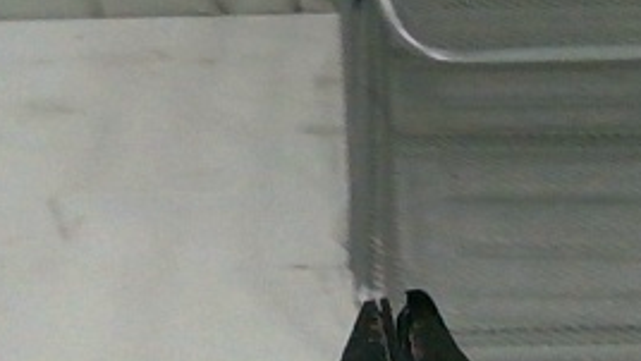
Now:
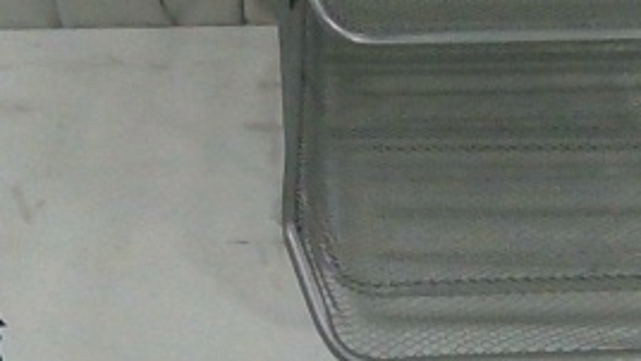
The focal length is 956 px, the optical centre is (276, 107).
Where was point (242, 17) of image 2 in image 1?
[297, 5]
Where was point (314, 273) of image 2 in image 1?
hidden
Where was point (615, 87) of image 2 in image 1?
out of view
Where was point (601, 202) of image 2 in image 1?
out of view
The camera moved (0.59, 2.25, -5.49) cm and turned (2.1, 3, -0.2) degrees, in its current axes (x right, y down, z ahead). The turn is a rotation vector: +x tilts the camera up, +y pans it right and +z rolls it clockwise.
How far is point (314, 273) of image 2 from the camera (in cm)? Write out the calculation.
Match in image 1: hidden, so can't triangulate
Depth ≈ 32.4 cm
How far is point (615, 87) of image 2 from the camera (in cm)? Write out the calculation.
Match in image 1: out of view, so can't triangulate
Depth ≈ 65.1 cm
